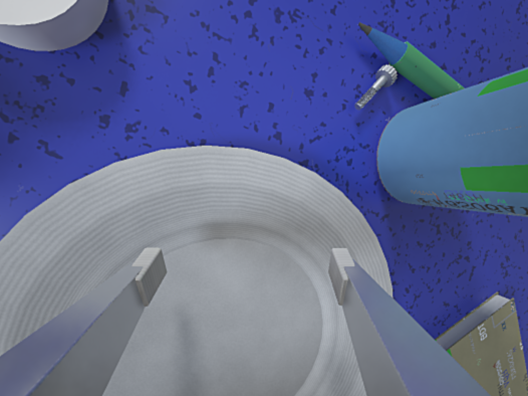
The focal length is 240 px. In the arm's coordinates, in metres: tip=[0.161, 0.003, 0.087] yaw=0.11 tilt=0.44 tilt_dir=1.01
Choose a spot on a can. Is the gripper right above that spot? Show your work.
Can: at (479, 147)
Where the gripper would land: (237, 243)
Offset right in the picture: about 0.093 m
Offset up in the picture: about 0.051 m
Picture right, in the arm's axes = (cos(yaw), sin(yaw)) = (cos(0.11), sin(0.11)) = (0.994, 0.110)
Picture up, in the arm's axes = (-sin(yaw), cos(yaw)) = (-0.110, 0.994)
Move = offset right * picture right + offset up * picture up = 0.093 * (0.994, 0.110) + 0.051 * (-0.110, 0.994) = (0.087, 0.061) m
Goal = tip + move = (0.161, 0.003) + (0.087, 0.061) = (0.248, 0.064) m
Length of the move = sqrt(0.087^2 + 0.061^2) = 0.106 m
Lined up (within 0.02 m)? 0.106 >= 0.02, so no
